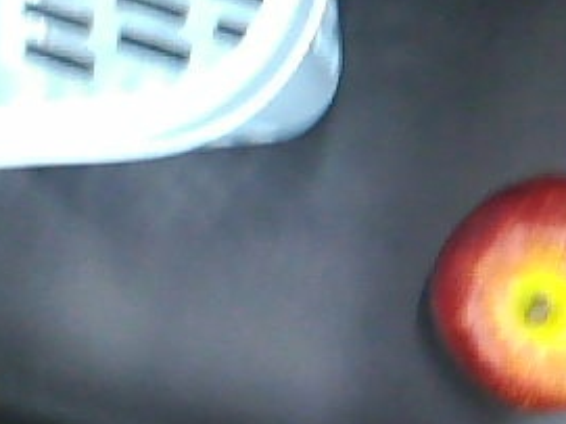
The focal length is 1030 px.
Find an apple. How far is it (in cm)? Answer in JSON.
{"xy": [556, 278], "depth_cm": 31.1}
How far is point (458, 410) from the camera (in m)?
0.377
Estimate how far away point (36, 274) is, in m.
0.414
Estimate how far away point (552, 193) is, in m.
0.324
